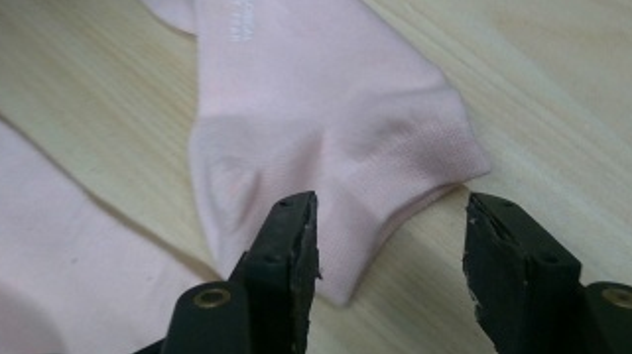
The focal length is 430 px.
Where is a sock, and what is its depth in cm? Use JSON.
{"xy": [331, 117], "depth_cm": 12.1}
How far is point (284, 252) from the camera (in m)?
0.071
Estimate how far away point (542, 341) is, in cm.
7.2
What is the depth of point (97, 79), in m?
0.154
